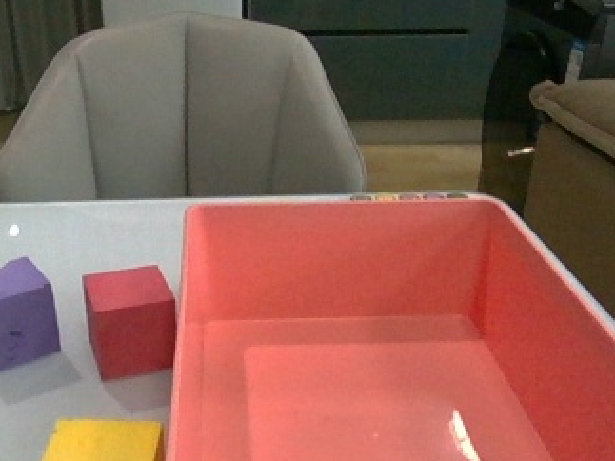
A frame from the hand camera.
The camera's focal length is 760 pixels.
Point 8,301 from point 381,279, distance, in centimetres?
Point 8,301 and point 381,279 are 29.7 cm apart.
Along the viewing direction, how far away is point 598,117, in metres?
From where the picture was taken, point 598,117 is about 1.616 m away.
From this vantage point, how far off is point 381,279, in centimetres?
The camera sees point 381,279 at a depth of 63.4 cm.
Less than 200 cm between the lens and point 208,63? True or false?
true
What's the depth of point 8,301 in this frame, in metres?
Point 8,301 has a depth from the camera of 0.535 m.
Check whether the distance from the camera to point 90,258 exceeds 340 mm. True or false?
true
